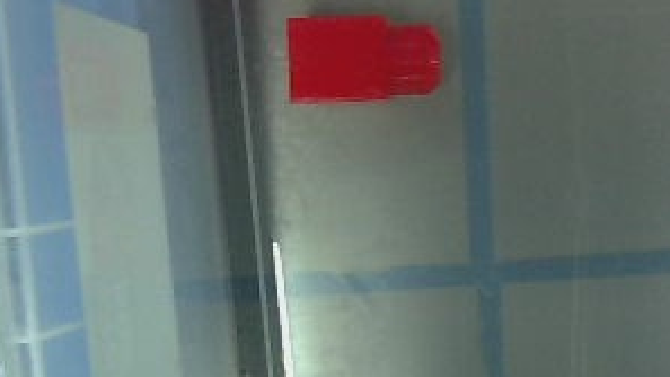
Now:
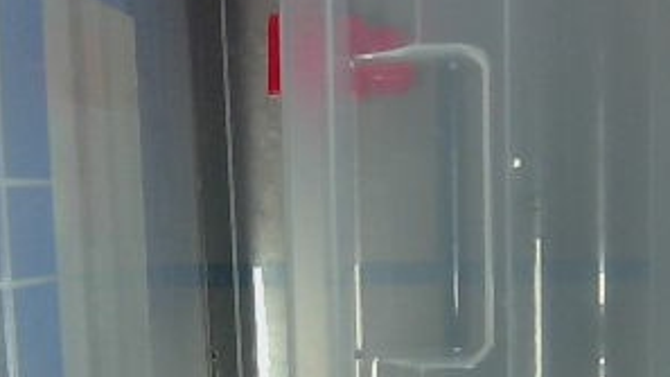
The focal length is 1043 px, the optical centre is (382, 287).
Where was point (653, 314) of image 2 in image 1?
out of view
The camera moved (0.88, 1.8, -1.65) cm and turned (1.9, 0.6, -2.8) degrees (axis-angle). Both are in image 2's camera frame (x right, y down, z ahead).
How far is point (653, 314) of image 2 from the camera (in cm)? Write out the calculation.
Same point in image 1: out of view, so can't triangulate
Depth ≈ 44.7 cm
